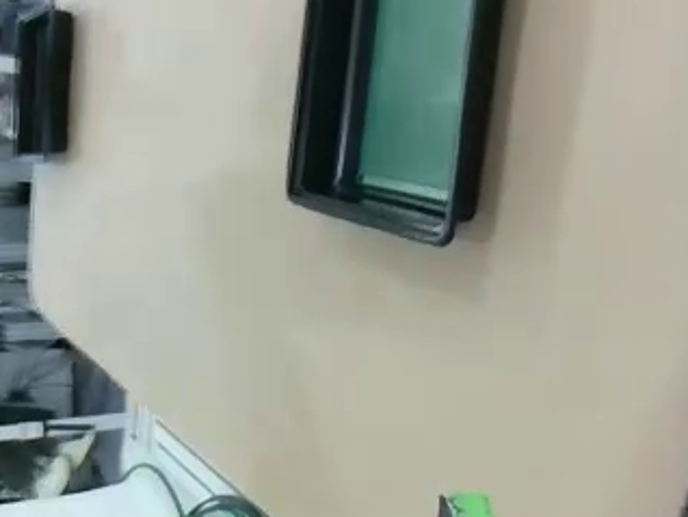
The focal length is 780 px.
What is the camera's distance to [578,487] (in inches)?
13.39

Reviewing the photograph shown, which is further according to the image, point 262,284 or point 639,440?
point 262,284

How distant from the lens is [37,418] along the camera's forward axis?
2702mm

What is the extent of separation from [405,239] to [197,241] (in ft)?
0.88

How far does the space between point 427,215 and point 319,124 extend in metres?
0.10

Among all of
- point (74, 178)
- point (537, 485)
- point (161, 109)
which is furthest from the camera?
point (74, 178)

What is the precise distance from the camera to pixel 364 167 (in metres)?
0.46

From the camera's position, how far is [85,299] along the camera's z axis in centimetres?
81.1

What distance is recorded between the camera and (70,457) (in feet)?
9.16

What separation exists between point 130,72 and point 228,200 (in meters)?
0.22

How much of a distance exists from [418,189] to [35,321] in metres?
2.57

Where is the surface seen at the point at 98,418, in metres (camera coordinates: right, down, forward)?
(-0.907, 0.590, 2.766)

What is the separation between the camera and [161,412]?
2.216ft

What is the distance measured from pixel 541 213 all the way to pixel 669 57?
3.76 inches

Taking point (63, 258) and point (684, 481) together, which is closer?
point (684, 481)

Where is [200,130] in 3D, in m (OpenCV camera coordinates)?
(-0.113, -0.102, 0.612)

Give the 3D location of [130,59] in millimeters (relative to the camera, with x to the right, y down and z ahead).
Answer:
(-201, -194, 721)

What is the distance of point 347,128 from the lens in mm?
467

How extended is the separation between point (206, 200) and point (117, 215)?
0.18m

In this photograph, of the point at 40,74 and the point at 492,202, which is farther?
the point at 40,74

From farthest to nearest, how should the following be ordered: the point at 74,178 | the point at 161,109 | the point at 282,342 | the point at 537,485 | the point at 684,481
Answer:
the point at 74,178, the point at 161,109, the point at 282,342, the point at 537,485, the point at 684,481

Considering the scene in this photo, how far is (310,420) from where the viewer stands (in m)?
0.50

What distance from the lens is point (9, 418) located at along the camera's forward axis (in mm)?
2623
